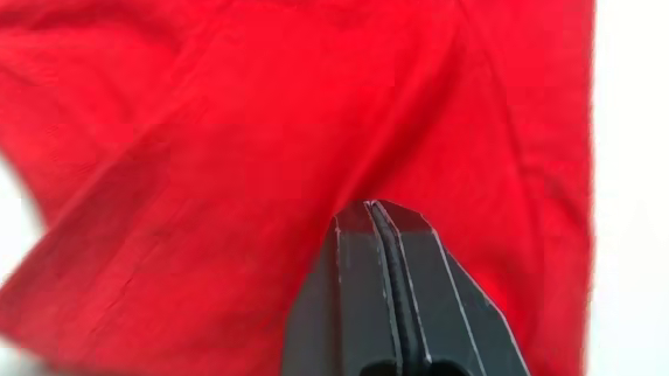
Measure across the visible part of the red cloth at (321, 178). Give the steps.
Real size ≈ 13.3 cm
Edges: (25, 178), (589, 178)
Apparent size = 589 - 25 = 564 px
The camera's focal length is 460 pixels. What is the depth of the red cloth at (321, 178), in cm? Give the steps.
Distance from the camera = focal length · real size / apparent size = 460 · 13.3 / 564 = 10.8 cm
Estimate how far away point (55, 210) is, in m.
0.099
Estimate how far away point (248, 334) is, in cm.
8.3
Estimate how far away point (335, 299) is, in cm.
6.1
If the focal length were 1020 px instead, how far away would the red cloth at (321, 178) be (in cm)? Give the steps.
Distance from the camera = focal length · real size / apparent size = 1020 · 13.3 / 564 = 24.1 cm
